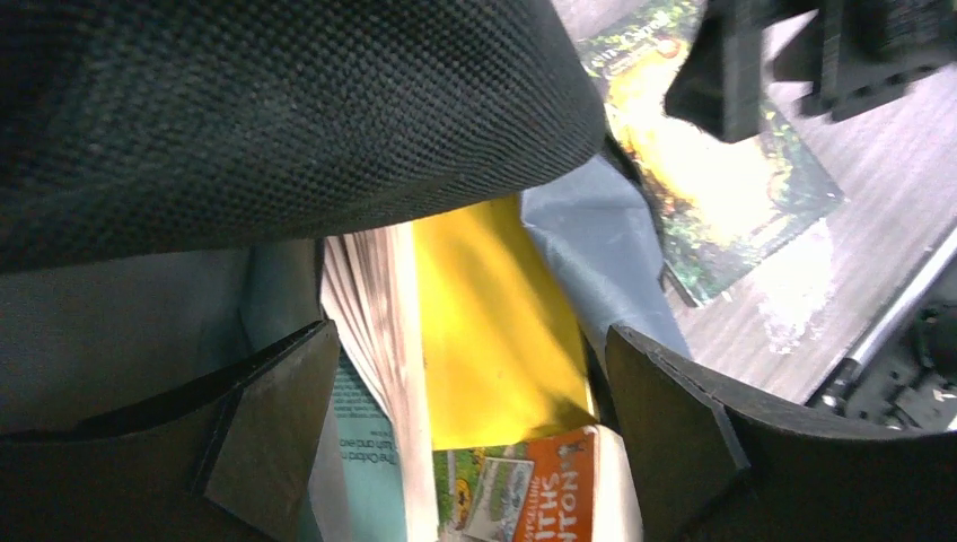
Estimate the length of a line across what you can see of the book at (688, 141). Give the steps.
Actual span ~ 21.5 cm
Edge pixels: (608, 29), (769, 254)
Span in pixels = sqrt((769 - 608)**2 + (254 - 29)**2) = 277 px
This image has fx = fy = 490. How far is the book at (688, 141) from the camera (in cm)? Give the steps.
Distance from the camera = focal length * actual span / span in pixels = 490 * 21.5 / 277 = 38.0 cm
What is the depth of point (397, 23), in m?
0.076
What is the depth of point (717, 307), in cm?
37.4
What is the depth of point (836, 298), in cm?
38.1
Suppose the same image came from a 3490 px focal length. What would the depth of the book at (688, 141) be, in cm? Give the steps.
Distance from the camera = focal length * actual span / span in pixels = 3490 * 21.5 / 277 = 270.9 cm
